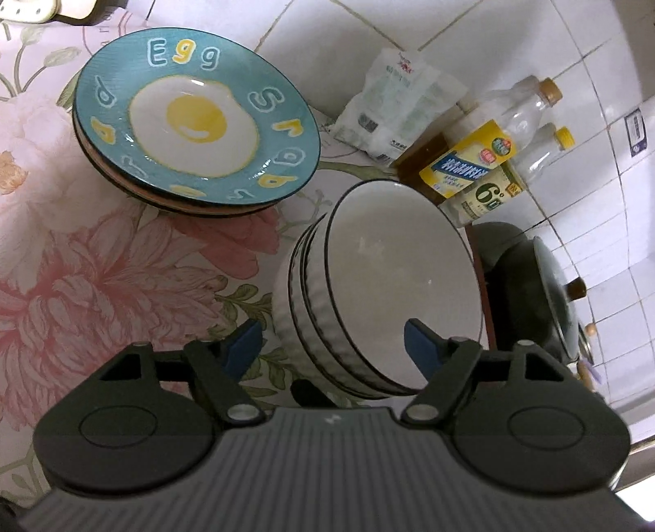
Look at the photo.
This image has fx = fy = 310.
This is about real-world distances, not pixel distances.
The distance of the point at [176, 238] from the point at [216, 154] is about 0.069 m.
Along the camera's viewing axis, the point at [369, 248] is 0.208 m out.
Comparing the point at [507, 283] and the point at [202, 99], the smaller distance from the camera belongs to the point at [202, 99].
